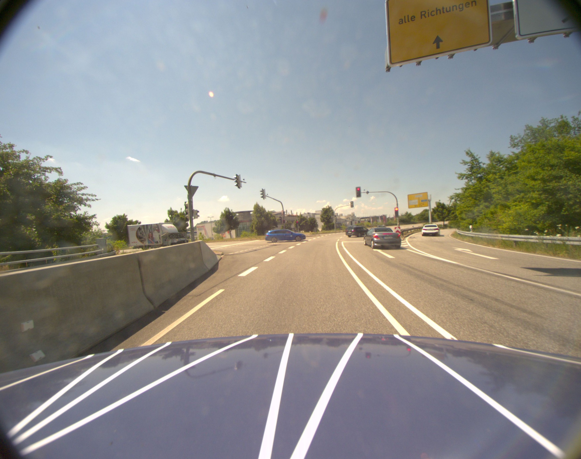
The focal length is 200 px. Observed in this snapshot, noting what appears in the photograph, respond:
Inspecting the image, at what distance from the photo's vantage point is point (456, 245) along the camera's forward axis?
14.4 m

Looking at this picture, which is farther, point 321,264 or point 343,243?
point 343,243

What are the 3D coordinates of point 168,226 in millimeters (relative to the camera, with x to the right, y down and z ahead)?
(-15406, -627, 25509)

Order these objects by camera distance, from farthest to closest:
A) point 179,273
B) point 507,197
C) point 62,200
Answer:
1. point 507,197
2. point 62,200
3. point 179,273

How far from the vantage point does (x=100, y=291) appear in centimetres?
321

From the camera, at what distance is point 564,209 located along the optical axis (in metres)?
10.8

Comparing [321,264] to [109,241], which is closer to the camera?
[321,264]

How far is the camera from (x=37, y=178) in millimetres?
8928

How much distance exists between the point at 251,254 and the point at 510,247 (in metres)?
15.1

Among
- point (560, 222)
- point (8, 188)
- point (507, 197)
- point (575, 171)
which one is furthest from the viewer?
point (507, 197)

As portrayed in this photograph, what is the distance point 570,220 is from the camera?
37.2 ft

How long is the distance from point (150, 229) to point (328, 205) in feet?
159

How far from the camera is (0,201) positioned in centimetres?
745

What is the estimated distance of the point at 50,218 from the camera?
8073 millimetres

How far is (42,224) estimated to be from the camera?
32.5 ft

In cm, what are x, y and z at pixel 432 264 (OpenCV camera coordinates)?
(555, 130, 805)

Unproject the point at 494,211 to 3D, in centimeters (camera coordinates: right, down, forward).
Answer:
(1824, -180, 1834)

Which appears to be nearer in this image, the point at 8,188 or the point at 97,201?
the point at 8,188

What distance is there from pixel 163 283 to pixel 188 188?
30.8ft

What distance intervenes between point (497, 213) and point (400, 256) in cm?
1555

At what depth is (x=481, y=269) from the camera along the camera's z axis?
7181 millimetres

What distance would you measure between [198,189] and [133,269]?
10299mm

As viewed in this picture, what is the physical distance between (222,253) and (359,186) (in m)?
19.1
